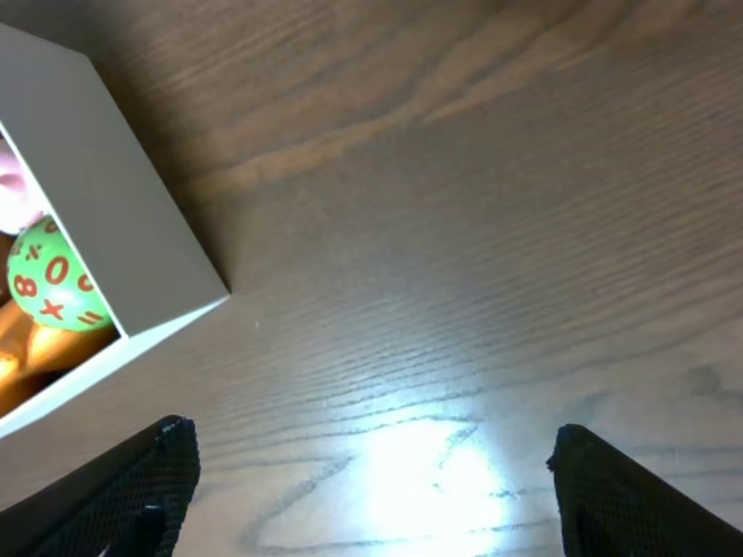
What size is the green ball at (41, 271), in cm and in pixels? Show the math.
Physical size ≈ 5.3 cm
Edge pixels: (20, 237), (78, 330)
Apparent size = sqrt((78 - 20)^2 + (330 - 237)^2) = 110 px
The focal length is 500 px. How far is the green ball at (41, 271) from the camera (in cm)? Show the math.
Depth = focal length * physical size / apparent size = 500 * 5.3 / 110 = 24.1 cm
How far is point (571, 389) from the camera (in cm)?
29.2
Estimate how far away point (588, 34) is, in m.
0.264
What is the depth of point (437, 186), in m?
0.291
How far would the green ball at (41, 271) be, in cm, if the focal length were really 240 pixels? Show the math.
Depth = focal length * physical size / apparent size = 240 * 5.3 / 110 = 11.6 cm
